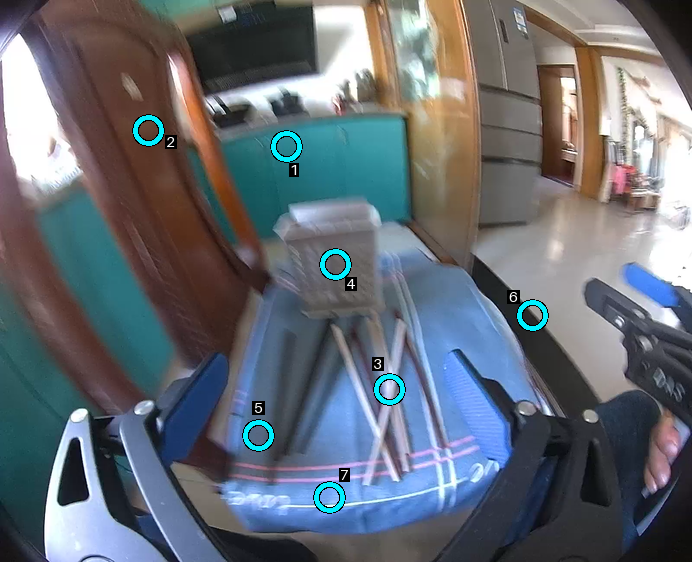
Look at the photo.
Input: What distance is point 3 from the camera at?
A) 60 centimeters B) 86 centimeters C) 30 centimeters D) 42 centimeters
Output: C
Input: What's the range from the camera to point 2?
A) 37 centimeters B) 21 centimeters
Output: B
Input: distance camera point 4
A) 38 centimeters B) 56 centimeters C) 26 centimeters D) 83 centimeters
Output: A
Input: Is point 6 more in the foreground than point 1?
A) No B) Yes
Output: B
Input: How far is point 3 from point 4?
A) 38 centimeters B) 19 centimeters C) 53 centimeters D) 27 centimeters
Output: B
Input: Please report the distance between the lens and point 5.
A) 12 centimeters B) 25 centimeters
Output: B
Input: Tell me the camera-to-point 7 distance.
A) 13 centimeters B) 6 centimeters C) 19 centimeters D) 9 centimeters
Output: C
